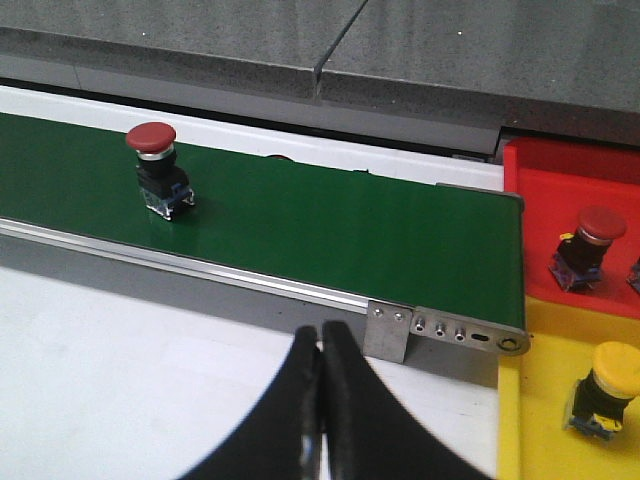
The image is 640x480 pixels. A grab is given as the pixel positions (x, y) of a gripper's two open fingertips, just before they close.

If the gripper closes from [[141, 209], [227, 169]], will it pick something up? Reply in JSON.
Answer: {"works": false, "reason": "misses"}

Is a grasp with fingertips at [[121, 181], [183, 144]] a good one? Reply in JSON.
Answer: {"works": true}

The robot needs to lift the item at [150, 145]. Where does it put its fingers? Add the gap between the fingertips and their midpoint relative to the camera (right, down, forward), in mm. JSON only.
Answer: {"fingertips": [[121, 173], [195, 158]], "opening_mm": 60, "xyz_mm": [-131, -53, 412]}

